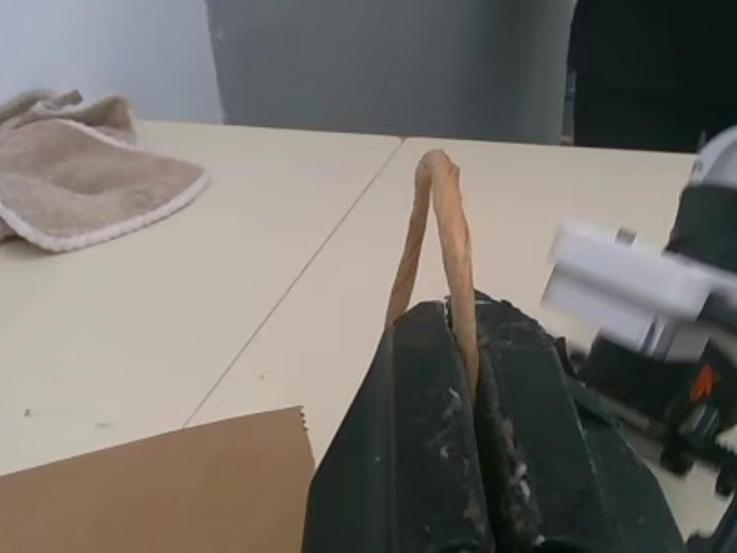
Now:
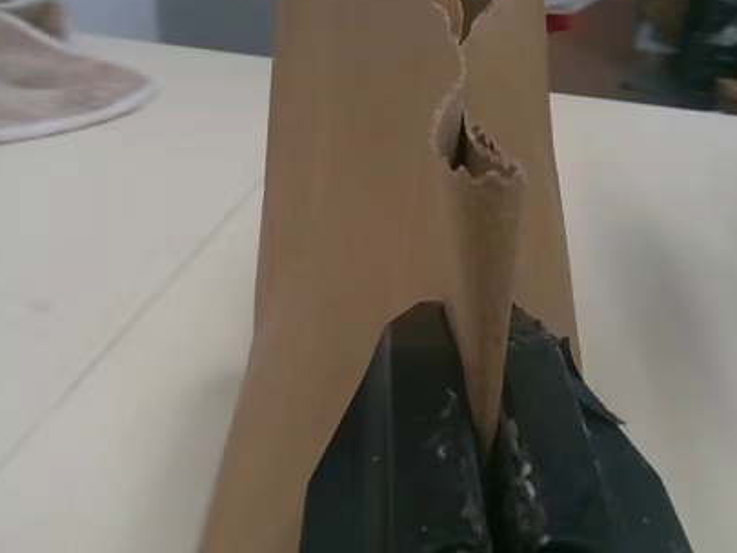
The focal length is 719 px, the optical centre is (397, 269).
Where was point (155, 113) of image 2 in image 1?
[209, 206]
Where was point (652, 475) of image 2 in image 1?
on the gripper
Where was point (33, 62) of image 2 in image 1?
[100, 165]
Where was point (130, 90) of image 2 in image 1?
[186, 183]
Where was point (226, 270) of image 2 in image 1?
[261, 379]
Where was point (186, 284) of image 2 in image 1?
[224, 397]
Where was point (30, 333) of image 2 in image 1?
[84, 455]
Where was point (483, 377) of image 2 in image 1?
on the gripper
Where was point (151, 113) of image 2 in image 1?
[205, 206]
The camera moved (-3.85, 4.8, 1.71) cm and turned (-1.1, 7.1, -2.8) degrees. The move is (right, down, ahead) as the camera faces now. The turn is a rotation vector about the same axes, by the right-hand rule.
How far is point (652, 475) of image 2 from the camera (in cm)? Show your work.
Match in image 1: it moves with the camera, so can't triangulate
Estimated depth ≈ 6.4 cm
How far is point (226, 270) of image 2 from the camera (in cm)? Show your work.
Match in image 1: (261, 379)
Lens distortion: small
With the camera's turn undone = (261, 379) rotated by (1.1, -7.1, 2.8) degrees = (161, 359)
Disparity in y = 359 − 270 = 89 px
Pixels from centre = 359 − 269 = 90 px
Depth = (focal length × move down − pixels from centre × move ahead) ÷ disparity = (719 × 4.8 − 90 × 1.71) ÷ 89 = (3451.2 − 153.9) ÷ 89 = 3297.3 ÷ 89 = 37.0 cm
